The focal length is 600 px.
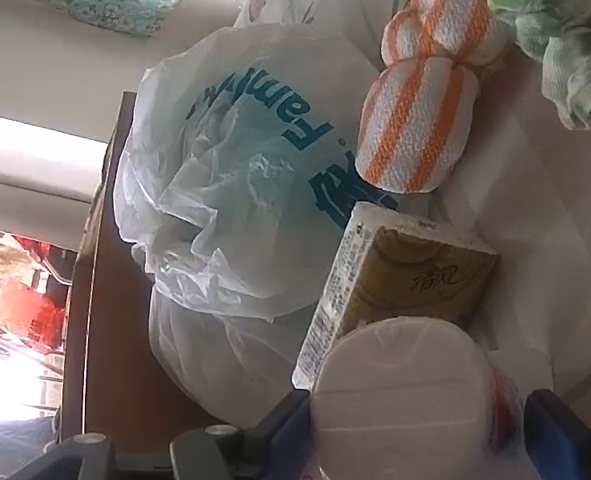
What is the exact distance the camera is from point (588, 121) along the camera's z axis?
15.3 cm

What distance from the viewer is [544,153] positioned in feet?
0.63

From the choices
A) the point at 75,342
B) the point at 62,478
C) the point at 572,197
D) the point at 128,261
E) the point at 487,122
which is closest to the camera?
the point at 62,478

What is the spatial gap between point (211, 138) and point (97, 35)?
2.03 metres

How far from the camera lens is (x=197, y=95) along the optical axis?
0.32 meters

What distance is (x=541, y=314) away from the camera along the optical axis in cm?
17.9

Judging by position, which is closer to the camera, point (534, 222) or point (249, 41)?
point (534, 222)

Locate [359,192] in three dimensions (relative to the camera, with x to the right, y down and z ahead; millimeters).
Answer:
(28, -21, 263)

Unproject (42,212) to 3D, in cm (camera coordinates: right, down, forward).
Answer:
(-85.7, -9.7, 188.6)

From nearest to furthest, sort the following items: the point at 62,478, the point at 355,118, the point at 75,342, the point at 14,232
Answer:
1. the point at 62,478
2. the point at 355,118
3. the point at 75,342
4. the point at 14,232

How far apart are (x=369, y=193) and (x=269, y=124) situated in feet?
0.18

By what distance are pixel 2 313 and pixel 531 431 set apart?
2552mm

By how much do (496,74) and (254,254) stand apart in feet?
0.41

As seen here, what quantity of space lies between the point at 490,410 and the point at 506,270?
103mm

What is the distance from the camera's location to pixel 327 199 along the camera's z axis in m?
0.26

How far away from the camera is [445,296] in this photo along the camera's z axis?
0.20 meters

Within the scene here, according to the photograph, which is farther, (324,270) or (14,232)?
(14,232)

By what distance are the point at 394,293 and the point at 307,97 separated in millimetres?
119

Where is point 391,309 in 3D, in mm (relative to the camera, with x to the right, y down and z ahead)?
(32, 23, 196)

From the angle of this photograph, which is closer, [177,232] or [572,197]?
[572,197]

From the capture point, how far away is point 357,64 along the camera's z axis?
11.82 inches

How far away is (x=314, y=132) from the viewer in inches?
10.44

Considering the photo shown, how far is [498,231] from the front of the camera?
0.21 meters
